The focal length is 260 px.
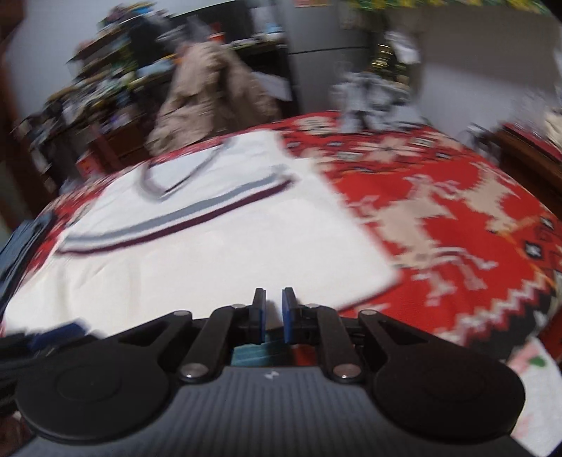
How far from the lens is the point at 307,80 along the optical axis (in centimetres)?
141.4

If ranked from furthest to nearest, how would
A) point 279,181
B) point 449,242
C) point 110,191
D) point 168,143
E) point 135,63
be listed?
1. point 135,63
2. point 168,143
3. point 110,191
4. point 279,181
5. point 449,242

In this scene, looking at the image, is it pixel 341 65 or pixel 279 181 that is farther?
pixel 341 65

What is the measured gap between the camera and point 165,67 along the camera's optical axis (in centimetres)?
129.5

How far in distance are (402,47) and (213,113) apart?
3.188ft

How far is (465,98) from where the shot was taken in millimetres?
777

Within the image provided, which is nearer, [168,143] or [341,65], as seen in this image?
[168,143]

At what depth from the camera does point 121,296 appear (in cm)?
20.6

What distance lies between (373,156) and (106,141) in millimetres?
1970

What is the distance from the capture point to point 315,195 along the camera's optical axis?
251 millimetres

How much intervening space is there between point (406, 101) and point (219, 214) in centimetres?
38.7

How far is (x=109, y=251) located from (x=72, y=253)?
0.082 m

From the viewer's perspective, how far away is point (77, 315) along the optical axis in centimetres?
19.6

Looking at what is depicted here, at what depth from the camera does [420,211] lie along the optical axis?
0.705 feet

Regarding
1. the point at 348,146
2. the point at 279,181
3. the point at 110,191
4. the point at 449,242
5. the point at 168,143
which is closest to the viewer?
the point at 449,242

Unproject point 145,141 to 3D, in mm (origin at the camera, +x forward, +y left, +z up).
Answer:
(1687, 929, 661)

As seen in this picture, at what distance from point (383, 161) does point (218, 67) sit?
0.888 m

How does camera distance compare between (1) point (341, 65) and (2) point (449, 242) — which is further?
(1) point (341, 65)

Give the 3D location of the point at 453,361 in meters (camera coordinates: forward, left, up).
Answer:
(0.049, -0.047, -0.034)

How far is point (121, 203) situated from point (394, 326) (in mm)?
420

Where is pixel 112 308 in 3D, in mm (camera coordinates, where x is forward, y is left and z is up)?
(196, 143, -70)

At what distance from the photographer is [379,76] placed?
1162 mm

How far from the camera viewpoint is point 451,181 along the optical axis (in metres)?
0.243
